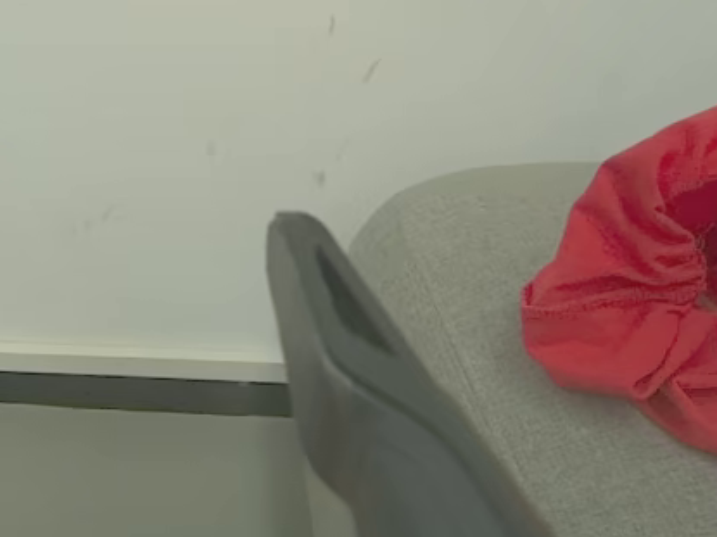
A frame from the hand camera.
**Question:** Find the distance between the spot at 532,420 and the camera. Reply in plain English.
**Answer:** The spot at 532,420 sits about 37.6 cm away.

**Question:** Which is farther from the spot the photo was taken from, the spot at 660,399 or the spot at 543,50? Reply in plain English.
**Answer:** The spot at 543,50 is further away.

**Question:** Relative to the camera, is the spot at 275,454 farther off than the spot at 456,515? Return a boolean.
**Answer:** True

